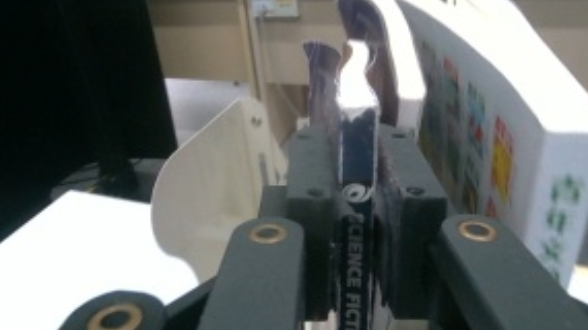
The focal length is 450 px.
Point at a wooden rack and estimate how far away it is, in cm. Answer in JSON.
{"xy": [211, 172], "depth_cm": 35.5}
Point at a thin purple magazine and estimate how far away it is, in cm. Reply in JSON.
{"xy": [355, 285], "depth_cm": 8.7}
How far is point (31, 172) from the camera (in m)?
1.470
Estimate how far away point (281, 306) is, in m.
0.054
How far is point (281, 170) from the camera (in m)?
0.410
